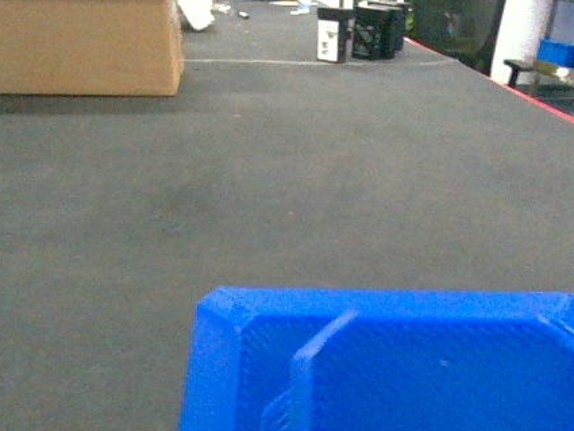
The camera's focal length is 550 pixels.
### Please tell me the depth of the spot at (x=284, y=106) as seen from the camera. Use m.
1.092 m.

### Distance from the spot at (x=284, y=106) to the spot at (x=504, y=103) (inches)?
Roughly 19.1 in in a straight line.

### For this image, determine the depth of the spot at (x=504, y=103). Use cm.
Somewhere near 118.5 cm.

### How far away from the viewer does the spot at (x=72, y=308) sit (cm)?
Its depth is about 47.3 cm.

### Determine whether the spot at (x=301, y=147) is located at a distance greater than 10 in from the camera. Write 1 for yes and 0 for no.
1

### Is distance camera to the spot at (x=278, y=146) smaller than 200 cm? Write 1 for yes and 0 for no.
1

